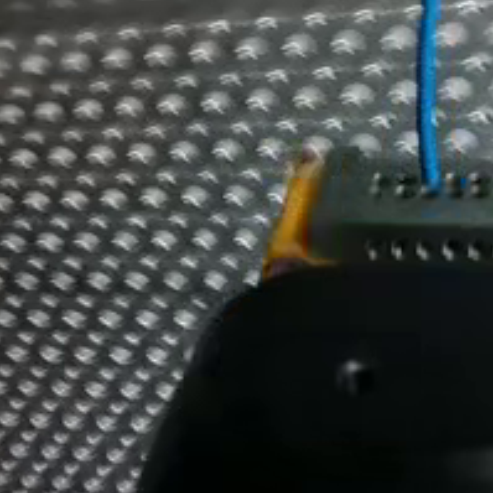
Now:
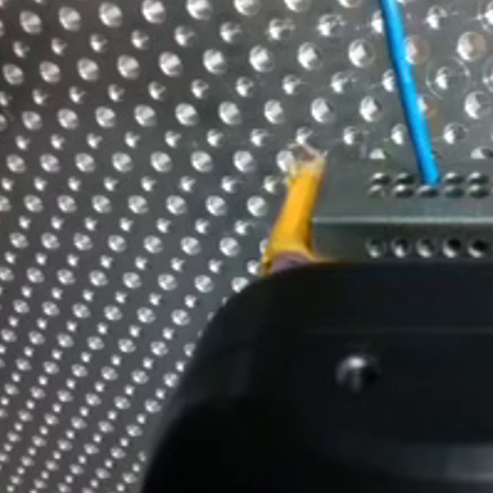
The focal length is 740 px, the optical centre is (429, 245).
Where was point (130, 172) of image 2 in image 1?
out of view
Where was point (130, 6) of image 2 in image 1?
out of view
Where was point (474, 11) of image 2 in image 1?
[56, 369]
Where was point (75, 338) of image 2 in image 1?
out of view
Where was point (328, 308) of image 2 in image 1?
on the gripper
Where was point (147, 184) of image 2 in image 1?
out of view
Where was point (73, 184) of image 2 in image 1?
out of view
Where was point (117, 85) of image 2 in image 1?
out of view
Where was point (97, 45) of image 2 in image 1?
out of view
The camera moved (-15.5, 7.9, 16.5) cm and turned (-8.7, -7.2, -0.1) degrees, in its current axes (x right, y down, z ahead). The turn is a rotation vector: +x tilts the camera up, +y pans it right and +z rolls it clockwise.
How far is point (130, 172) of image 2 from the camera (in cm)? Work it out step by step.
In image 1: out of view, so can't triangulate
Depth ≈ 32.1 cm
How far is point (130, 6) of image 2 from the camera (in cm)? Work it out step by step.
In image 1: out of view, so can't triangulate
Depth ≈ 27.9 cm
